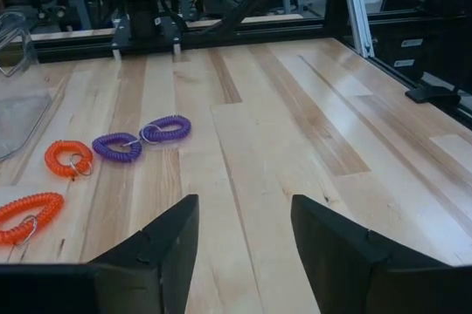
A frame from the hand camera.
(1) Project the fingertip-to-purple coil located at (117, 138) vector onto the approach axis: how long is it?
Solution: 20.6cm
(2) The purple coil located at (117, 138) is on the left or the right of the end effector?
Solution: left
